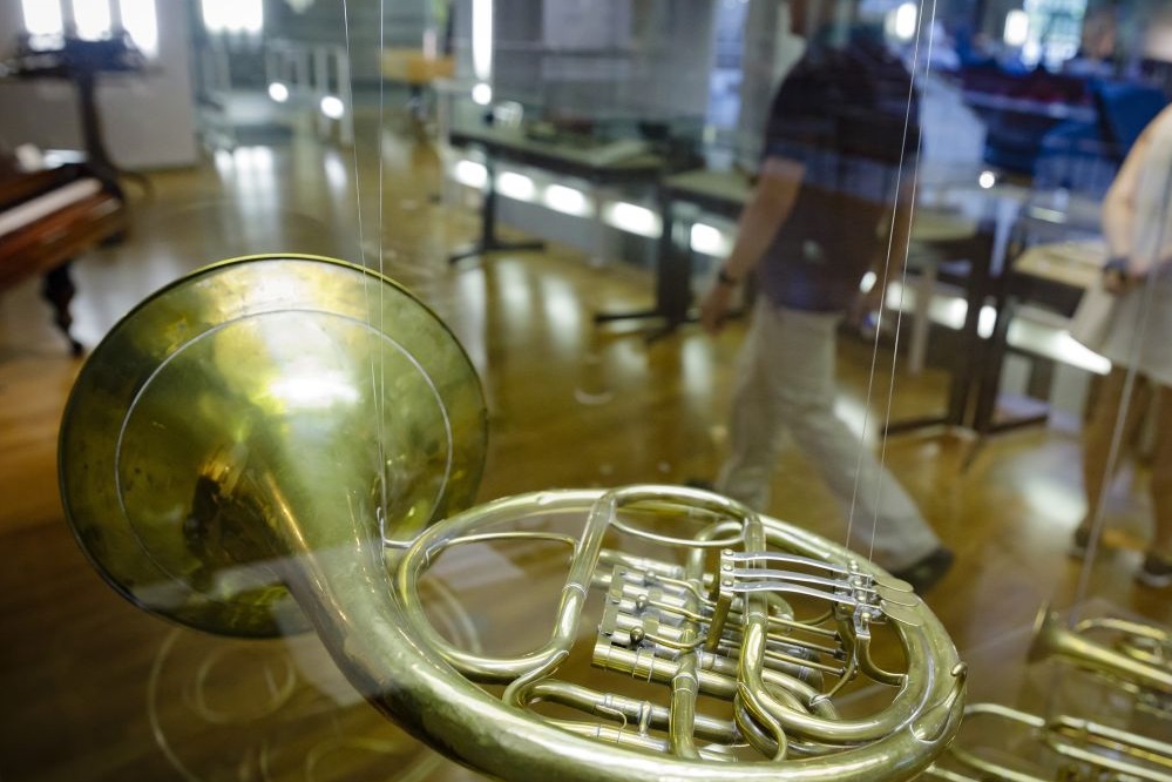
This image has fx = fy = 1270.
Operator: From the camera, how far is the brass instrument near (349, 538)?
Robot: 29.0 inches.
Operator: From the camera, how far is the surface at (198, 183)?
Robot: 36.5 inches.
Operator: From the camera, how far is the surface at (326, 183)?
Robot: 35.9 inches.
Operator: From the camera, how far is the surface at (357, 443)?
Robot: 30.7 inches.
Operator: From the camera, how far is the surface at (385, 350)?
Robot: 31.7 inches.
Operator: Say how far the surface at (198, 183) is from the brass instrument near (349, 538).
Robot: 13.5 inches.
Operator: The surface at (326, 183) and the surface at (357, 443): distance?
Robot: 9.1 inches.
